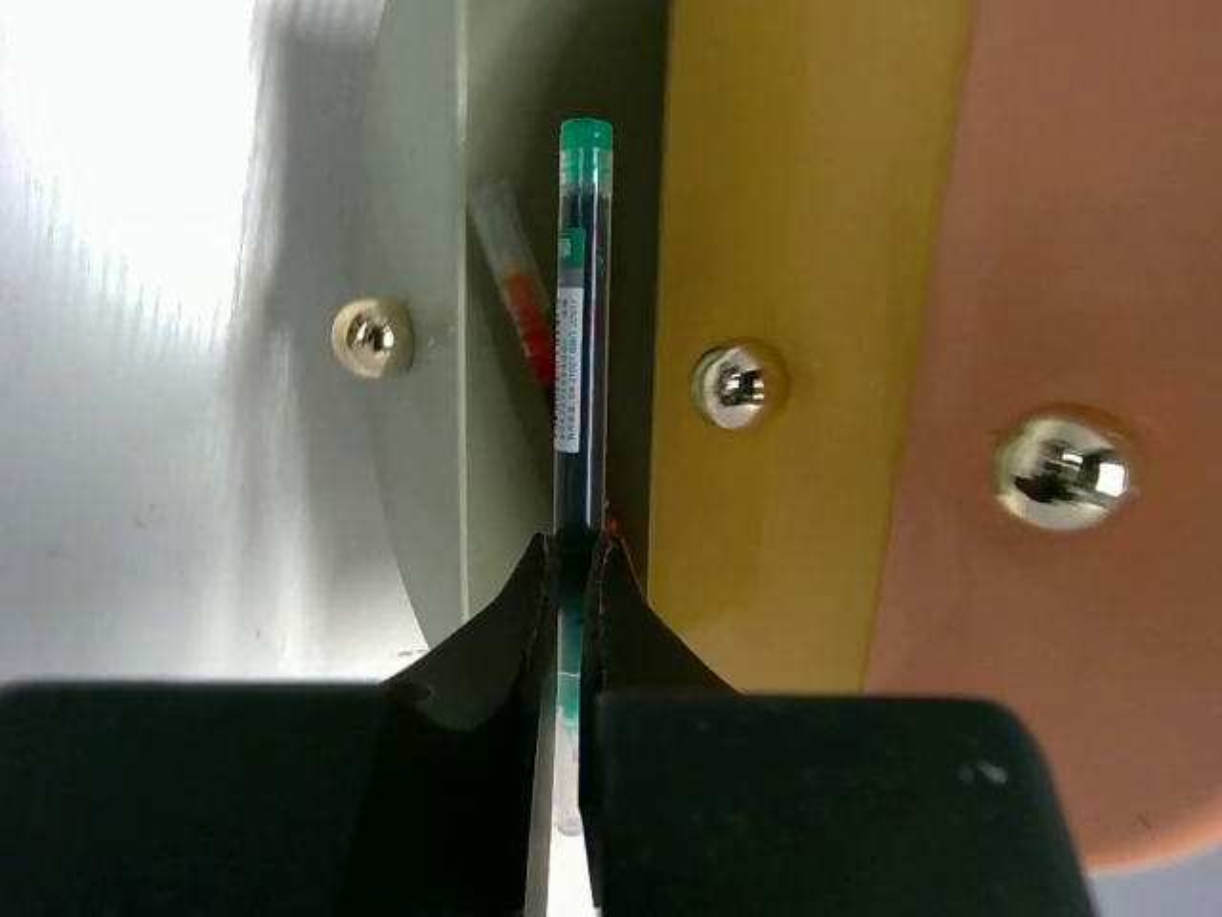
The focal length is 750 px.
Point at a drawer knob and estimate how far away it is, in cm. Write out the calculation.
Pixel: (1062, 469)
Edges: (1064, 417), (1064, 530)
Span in pixels = 530 − 417 = 113 px
Physical span ≈ 1.9 cm
Depth = focal length × physical span ÷ span in pixels = 750 × 1.9 ÷ 113 = 12.6 cm
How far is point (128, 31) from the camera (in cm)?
19.7
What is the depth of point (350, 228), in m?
0.24
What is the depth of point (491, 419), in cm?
19.5
